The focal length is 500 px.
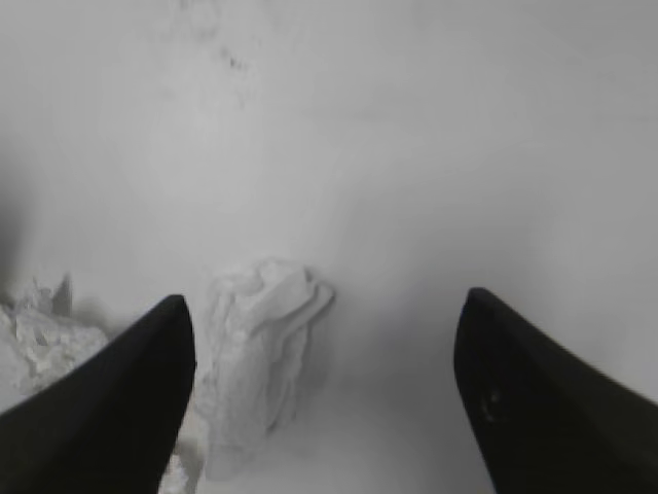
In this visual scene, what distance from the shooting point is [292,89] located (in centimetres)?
19.3

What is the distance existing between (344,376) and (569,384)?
0.124 metres

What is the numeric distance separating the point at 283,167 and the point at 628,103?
0.448 ft

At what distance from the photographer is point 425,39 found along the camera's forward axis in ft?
0.639

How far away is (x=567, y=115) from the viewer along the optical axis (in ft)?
0.648

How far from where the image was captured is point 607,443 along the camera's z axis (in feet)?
0.214

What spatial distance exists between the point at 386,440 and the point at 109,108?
0.165 meters

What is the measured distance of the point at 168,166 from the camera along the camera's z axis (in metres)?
0.192

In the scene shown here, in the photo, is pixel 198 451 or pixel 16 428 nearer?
pixel 16 428

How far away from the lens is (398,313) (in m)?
0.196

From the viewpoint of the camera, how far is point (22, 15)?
7.43 inches

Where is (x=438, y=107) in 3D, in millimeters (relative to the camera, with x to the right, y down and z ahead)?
(41, -47, 195)

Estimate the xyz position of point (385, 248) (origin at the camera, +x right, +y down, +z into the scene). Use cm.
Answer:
(2.1, 0.8, 19.6)

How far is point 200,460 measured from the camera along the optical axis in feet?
0.636

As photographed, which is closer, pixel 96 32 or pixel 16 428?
pixel 16 428

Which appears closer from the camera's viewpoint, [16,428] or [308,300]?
[16,428]

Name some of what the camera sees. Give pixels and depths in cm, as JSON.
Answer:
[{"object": "smaller wad", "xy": [258, 360], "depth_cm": 18.3}]

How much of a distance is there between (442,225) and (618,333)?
0.081 m
